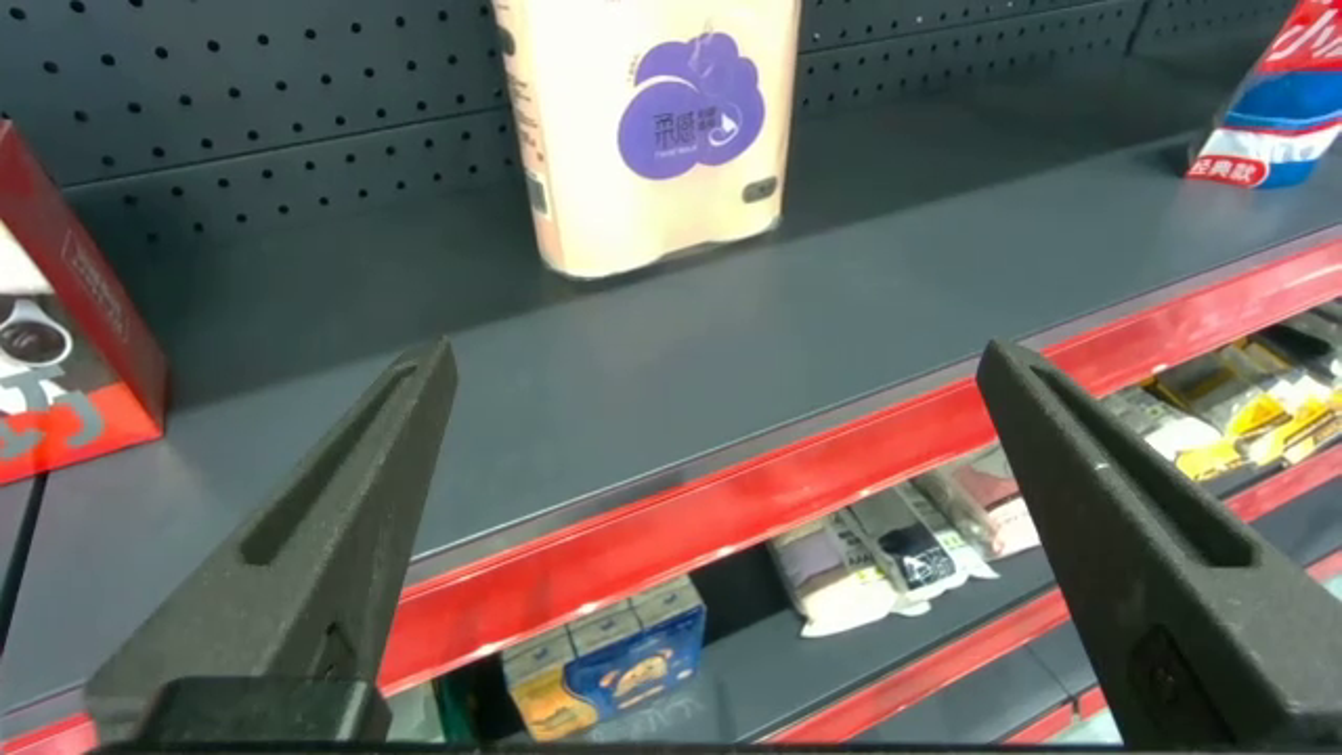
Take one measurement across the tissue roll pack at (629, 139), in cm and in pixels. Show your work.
Real span ≈ 15.2 cm
Edge pixels: (521, 139), (787, 139)
Span in the image = 787 - 521 = 266 px
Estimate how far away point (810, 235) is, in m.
0.433
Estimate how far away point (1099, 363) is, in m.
0.376
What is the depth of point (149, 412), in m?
0.312
